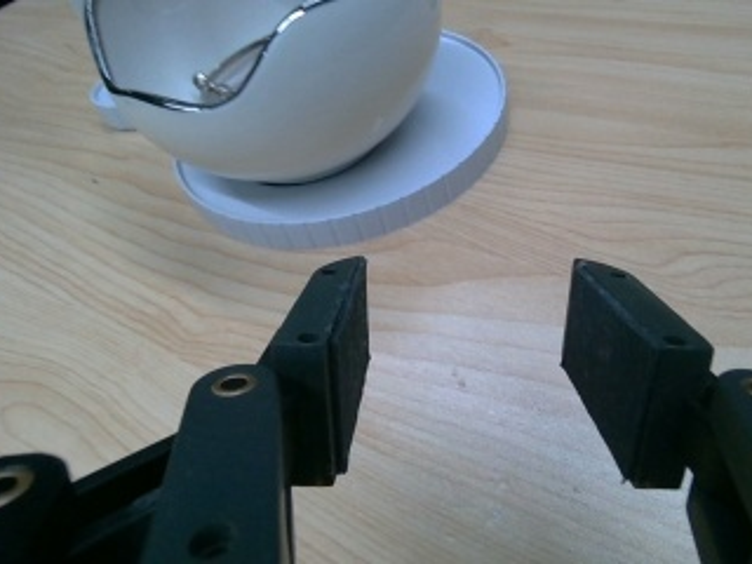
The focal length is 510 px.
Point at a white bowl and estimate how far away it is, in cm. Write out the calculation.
Position in the image: (280, 116)
Opposite edges: (109, 91), (419, 91)
Size in the image = 419 - 109 = 310 px
True size ≈ 11.1 cm
Depth = focal length * true size / size in the image = 510 * 11.1 / 310 = 18.3 cm
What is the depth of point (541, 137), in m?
0.240
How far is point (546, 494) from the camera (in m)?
0.142
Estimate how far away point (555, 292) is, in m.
0.184
